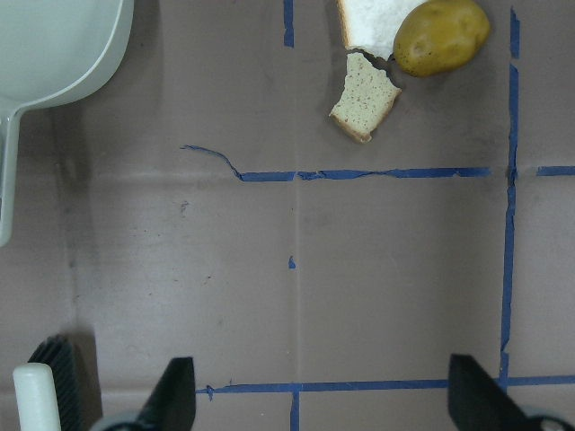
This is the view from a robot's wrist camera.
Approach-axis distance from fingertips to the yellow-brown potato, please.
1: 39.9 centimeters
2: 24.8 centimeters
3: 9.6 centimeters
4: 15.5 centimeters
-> 2
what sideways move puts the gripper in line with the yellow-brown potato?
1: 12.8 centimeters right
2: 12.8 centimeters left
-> 1
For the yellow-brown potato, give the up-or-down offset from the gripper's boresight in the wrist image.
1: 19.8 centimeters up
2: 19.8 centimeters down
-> 1
